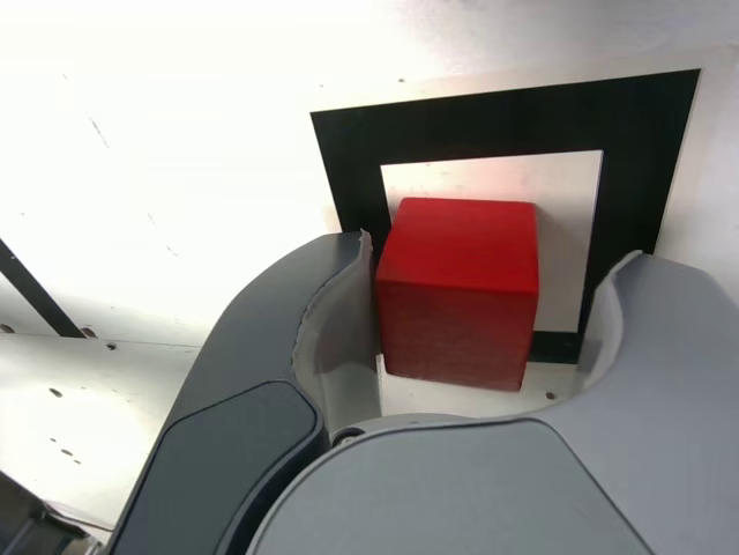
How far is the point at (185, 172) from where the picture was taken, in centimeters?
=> 15.7 cm
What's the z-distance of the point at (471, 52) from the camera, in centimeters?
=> 11.1 cm
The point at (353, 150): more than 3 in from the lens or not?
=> Yes
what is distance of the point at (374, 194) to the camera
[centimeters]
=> 14.5 cm
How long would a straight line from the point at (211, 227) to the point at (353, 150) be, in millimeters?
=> 68 mm
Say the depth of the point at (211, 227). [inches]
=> 6.7 in
